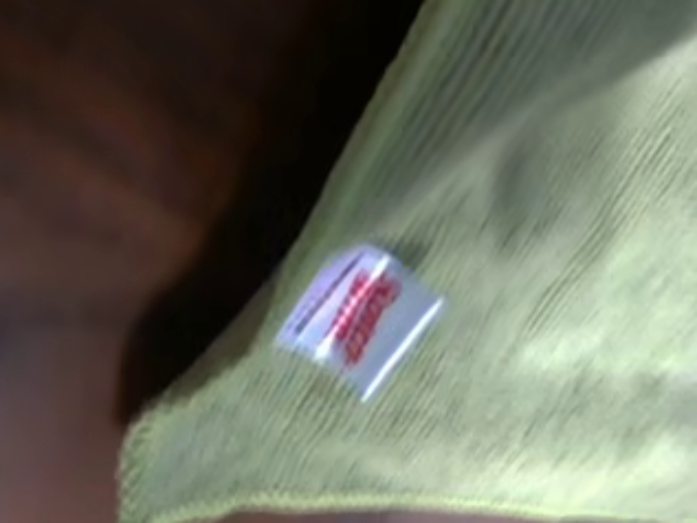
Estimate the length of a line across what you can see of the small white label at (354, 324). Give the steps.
True size ≈ 2.0 cm
Edge pixels: (326, 363), (398, 266)
Size in the image = √((398 - 326)² + (363 - 266)²) = 121 px
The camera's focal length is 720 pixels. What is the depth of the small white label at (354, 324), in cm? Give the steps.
Depth = focal length × true size / size in the image = 720 × 2.0 / 121 = 11.9 cm
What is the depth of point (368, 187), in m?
0.092
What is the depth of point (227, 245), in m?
0.111
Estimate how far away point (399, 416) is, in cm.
13.8
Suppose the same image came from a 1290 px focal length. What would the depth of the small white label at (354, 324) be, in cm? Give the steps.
Depth = focal length × true size / size in the image = 1290 × 2.0 / 121 = 21.3 cm
